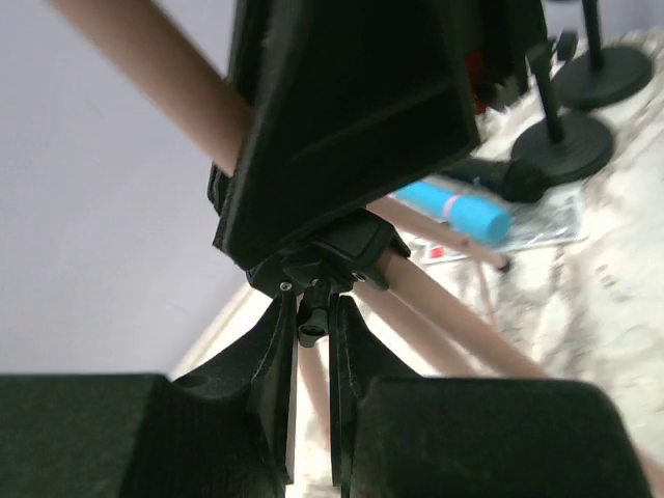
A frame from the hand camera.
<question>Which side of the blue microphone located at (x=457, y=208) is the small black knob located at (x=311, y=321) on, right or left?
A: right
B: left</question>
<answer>B</answer>
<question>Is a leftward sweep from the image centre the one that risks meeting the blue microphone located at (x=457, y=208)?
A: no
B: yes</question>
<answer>A</answer>
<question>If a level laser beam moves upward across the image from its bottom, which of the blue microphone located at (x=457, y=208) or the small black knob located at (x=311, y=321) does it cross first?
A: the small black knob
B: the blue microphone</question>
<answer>A</answer>
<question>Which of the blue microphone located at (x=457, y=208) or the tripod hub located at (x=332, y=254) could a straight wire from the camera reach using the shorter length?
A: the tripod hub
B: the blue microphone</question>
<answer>A</answer>
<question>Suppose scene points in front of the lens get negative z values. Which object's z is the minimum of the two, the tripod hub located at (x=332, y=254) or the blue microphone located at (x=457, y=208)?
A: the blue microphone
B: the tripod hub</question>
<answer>A</answer>
